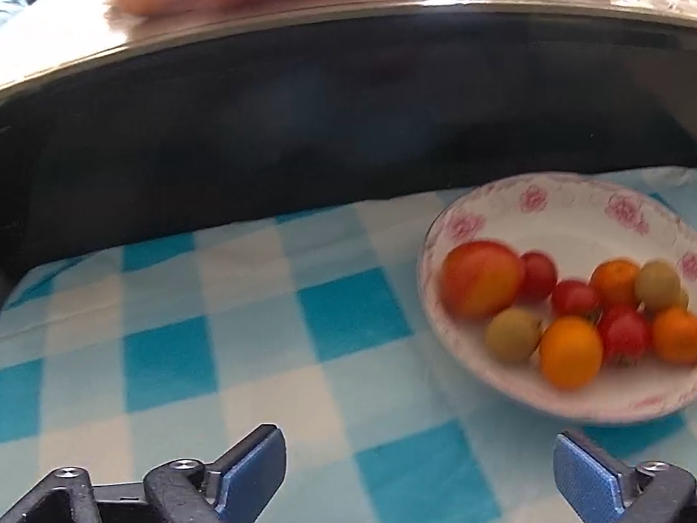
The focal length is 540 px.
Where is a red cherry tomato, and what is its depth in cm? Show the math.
Position in the image: (541, 274)
Opposite edges: (538, 300), (539, 251)
Size in pixels = √((539 − 538)² + (300 − 251)²) = 49 px
Actual size ≈ 2.7 cm
Distance = focal length × actual size ÷ size in pixels = 540 × 2.7 ÷ 49 = 29.8 cm
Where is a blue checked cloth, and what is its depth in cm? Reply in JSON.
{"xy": [120, 362], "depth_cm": 27.1}
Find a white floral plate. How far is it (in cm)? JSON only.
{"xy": [581, 219], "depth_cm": 33.5}
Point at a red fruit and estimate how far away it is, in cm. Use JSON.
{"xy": [625, 332], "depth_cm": 25.6}
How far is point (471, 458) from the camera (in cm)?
24.8
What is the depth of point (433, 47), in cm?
27.9
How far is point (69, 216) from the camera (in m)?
0.30
